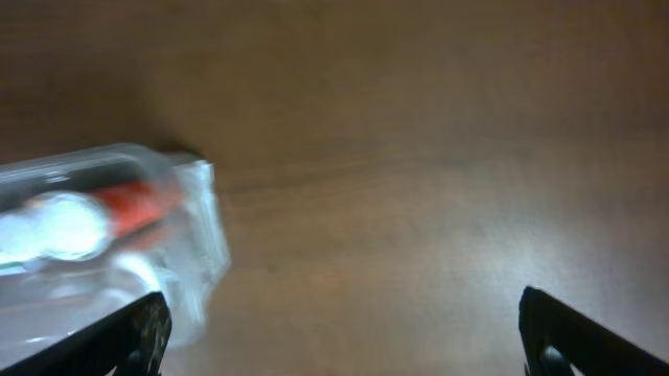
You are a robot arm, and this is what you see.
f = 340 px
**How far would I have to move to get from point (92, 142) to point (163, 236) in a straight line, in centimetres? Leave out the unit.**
15.8

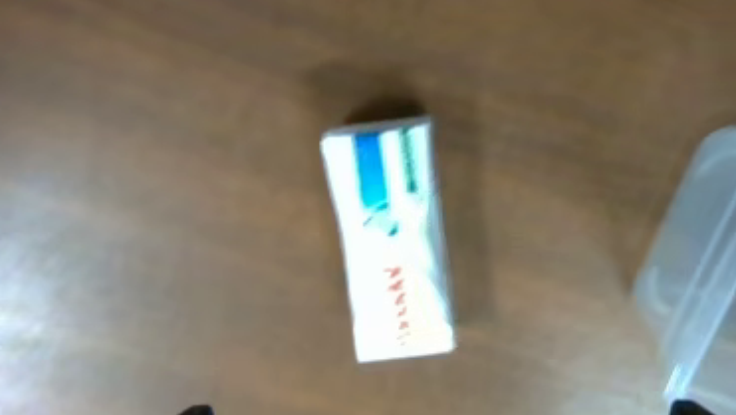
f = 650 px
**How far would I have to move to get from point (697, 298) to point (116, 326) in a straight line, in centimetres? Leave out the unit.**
30.6

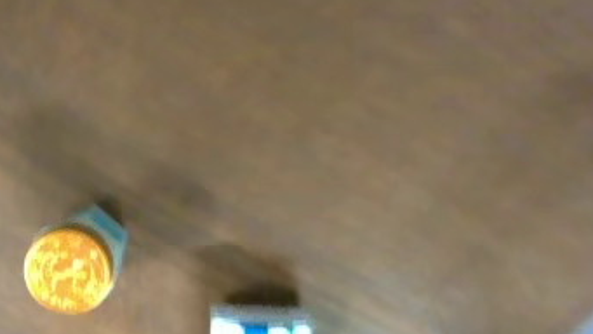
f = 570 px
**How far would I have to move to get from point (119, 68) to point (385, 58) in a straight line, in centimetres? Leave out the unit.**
13.5

